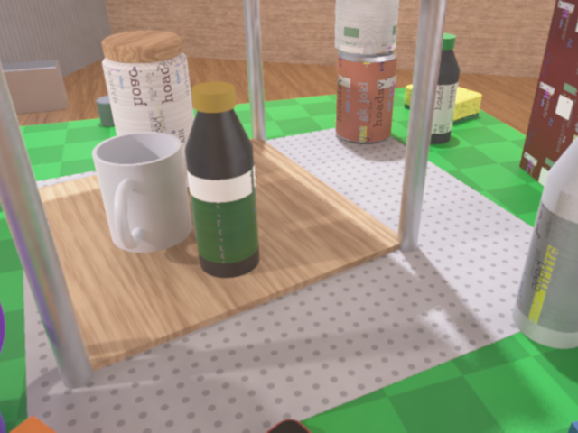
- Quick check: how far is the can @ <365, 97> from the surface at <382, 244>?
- 24.1cm
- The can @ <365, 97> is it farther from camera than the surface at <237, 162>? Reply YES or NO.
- YES
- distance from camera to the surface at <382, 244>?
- 46.9cm
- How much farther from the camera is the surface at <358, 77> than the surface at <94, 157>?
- 19.0cm
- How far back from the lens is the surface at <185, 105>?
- 52.3cm
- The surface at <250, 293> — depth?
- 41.5cm
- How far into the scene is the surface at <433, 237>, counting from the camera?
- 48.7cm
